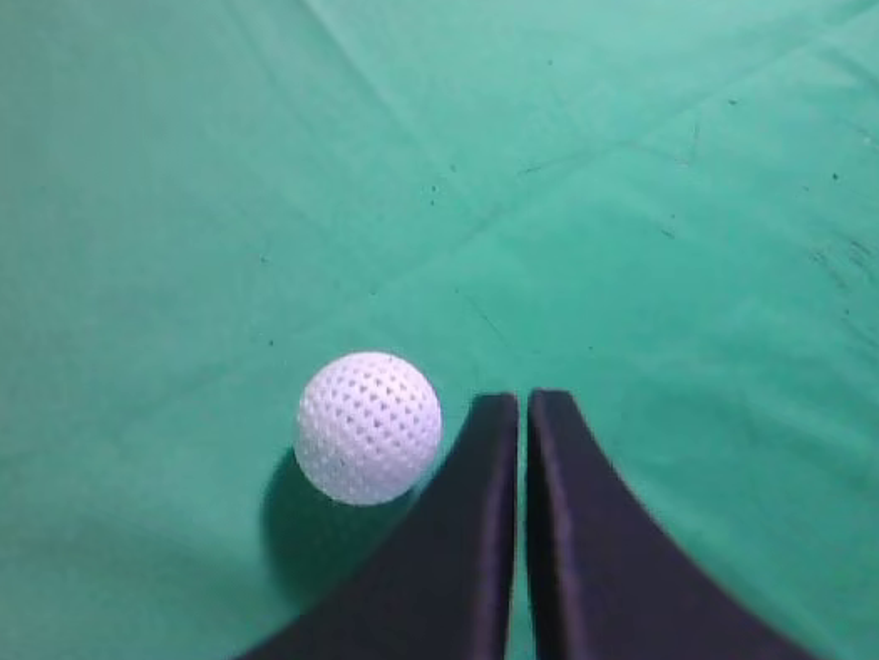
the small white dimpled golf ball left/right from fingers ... Left by 4.0 centimetres.
